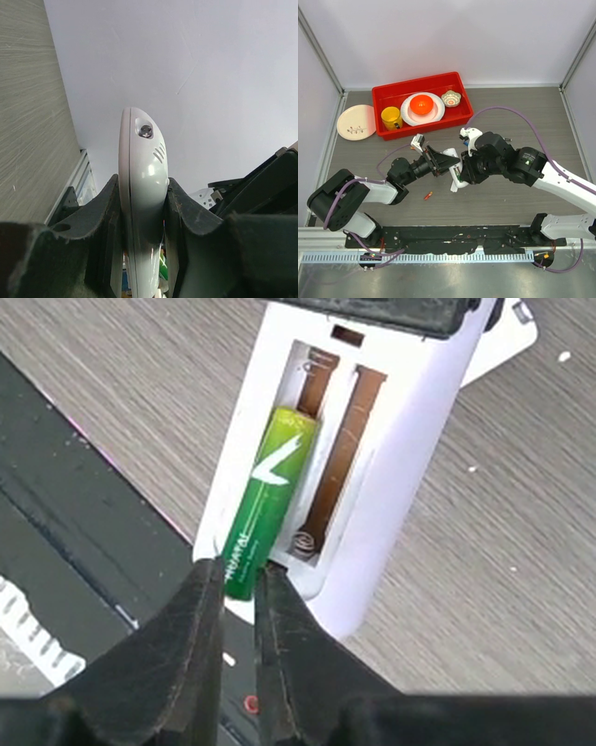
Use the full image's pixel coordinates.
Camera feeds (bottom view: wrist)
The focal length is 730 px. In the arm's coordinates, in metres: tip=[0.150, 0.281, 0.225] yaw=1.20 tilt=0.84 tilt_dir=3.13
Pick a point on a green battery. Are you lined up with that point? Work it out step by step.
Green battery: at (266, 497)
Spot straight below the gripper: (252, 565)
Gap right in the image ≈ 0.003 m
Gap up in the image ≈ 0.015 m
Image right, in the arm's axes = (cos(yaw), sin(yaw)) = (cos(1.20), sin(1.20)) = (0.362, 0.932)
Image up, in the arm's axes = (-sin(yaw), cos(yaw)) = (-0.932, 0.362)
Move = gap right * image right + gap up * image up = 0.003 * (0.362, 0.932) + 0.015 * (-0.932, 0.362) = (-0.013, 0.008) m
Goal = tip + move = (0.150, 0.281) + (-0.013, 0.008) = (0.137, 0.289) m
Distance to move = sqrt((-0.013)^2 + 0.008^2) = 0.015 m
Lined up (within 0.02 m)? 0.015 < 0.02, so yes
